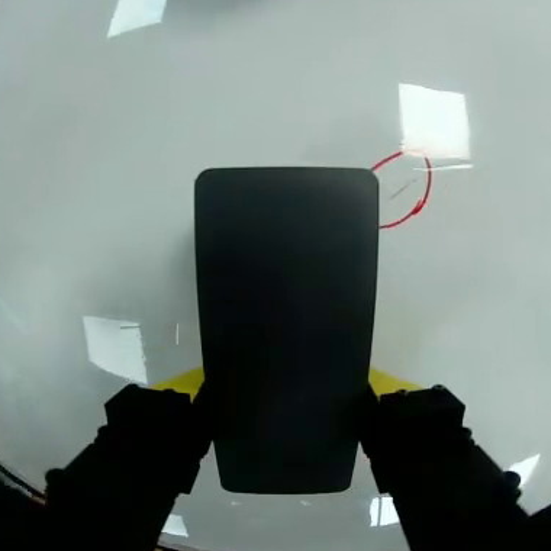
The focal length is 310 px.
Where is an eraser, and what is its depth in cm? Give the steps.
Pixel: (287, 326)
Opposite edges: (200, 330), (373, 330)
Size in pixels = 373 - 200 = 173 px
Physical size ≈ 4.9 cm
Depth = focal length · physical size / size in pixels = 310 · 4.9 / 173 = 8.8 cm
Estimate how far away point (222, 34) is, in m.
0.127
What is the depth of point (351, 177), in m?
0.078
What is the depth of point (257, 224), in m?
0.079
